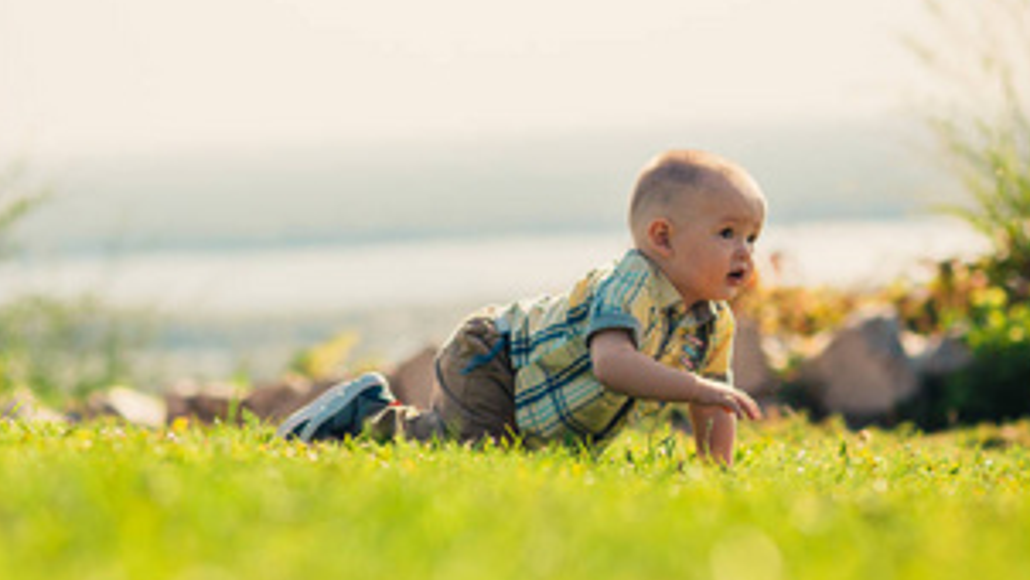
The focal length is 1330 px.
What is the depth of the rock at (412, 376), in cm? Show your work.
Endpoints: (426, 345), (426, 407)
Actual size: about 38.2 cm
Size in pixels = 407 - 345 = 62 px
Distance from the camera = focal length * actual size / size in pixels = 1330 * 38.2 / 62 = 819.5 cm
